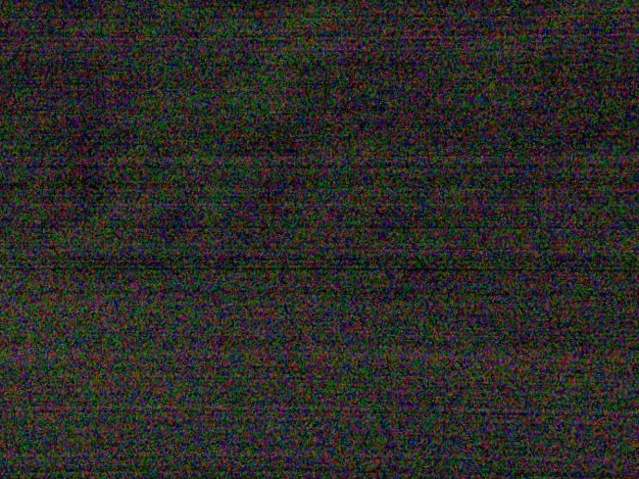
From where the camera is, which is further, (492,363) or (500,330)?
(500,330)

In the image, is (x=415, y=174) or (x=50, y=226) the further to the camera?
(x=50, y=226)

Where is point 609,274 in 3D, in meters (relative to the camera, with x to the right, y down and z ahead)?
(1.85, 0.21, 6.64)

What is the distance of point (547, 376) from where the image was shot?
266 inches

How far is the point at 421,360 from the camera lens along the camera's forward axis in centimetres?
714

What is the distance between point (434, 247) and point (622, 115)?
63.0 inches

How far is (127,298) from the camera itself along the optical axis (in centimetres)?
922

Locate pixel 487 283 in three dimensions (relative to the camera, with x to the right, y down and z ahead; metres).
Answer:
(1.19, 0.30, 7.28)

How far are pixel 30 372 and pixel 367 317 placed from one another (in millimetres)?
2914

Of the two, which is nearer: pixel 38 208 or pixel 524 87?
pixel 524 87

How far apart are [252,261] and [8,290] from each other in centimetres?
295

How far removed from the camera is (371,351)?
739 centimetres

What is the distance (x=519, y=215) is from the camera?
7.17 metres

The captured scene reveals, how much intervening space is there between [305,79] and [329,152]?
798 millimetres

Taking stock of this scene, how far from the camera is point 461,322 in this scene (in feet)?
24.6

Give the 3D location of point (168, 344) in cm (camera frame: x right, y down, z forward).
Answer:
(-129, 86, 808)

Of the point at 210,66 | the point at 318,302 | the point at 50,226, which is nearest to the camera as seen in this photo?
the point at 318,302

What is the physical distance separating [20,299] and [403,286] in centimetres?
435

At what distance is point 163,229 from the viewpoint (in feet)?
34.6

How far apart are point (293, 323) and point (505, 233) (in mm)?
2009

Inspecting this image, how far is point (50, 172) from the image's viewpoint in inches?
448

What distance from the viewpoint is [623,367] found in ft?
21.7

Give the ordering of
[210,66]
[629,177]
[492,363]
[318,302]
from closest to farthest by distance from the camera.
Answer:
[629,177]
[492,363]
[318,302]
[210,66]
